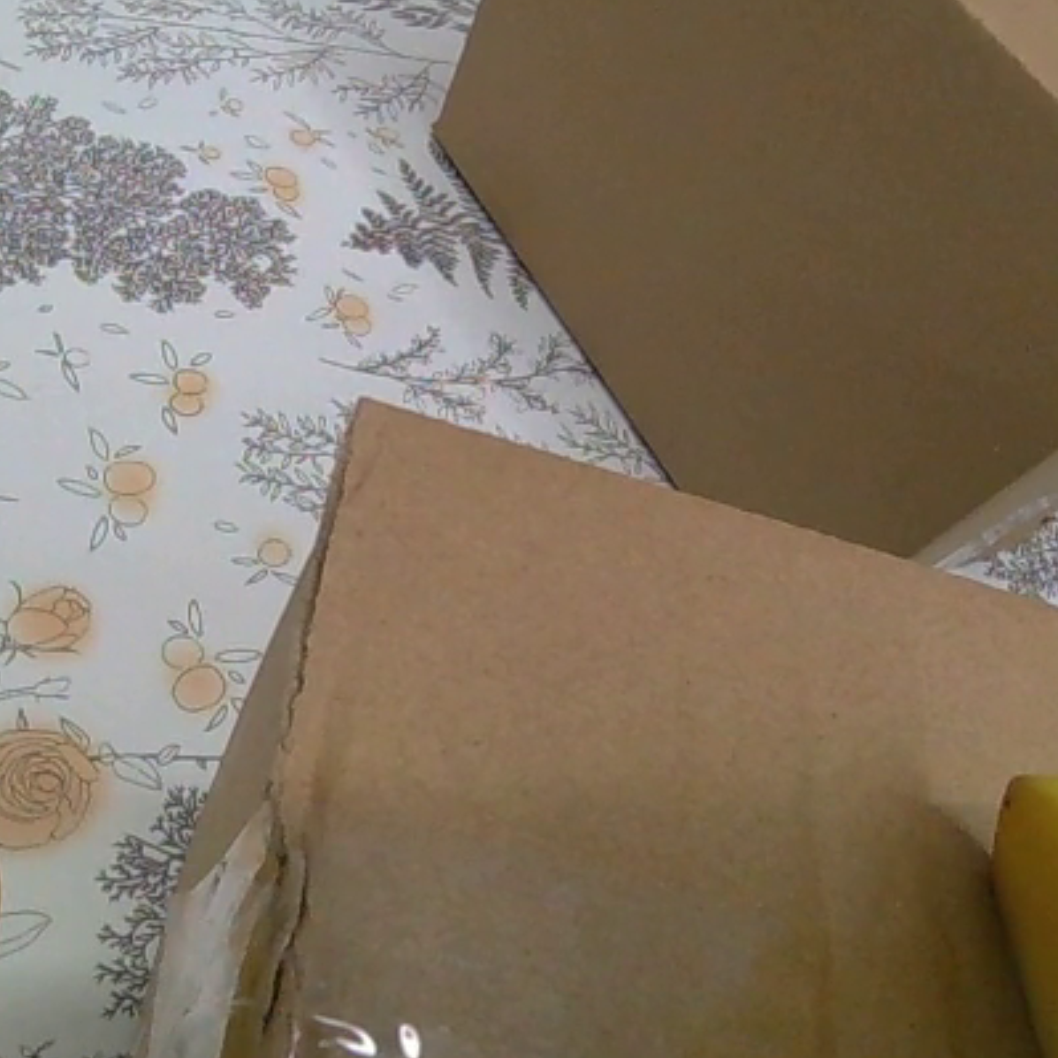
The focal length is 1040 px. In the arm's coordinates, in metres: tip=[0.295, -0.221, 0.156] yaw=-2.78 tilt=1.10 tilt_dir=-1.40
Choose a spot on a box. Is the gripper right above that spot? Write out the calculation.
Box: pixel (886, 141)
Where the gripper would land: (482, 841)
Gap right in the image ≈ 0.109 m
Gap up in the image ≈ 0.169 m
Image right, in the arm's axes = (cos(yaw), sin(yaw)) = (cos(-2.78), sin(-2.78)) = (-0.935, -0.354)
Image up, in the arm's axes = (-sin(yaw), cos(yaw)) = (0.354, -0.935)
Move = gap right · image right + gap up · image up = 0.109 · (-0.935, -0.354) + 0.169 · (0.354, -0.935) = (-0.042, -0.197) m
New position = tip + move = (0.295, -0.221) + (-0.042, -0.197) = (0.253, -0.418) m
Distance to move = √((-0.042)² + (-0.197)²) = 0.201 m
Lined up (within 0.02 m)? 0.201 ≥ 0.02, so no
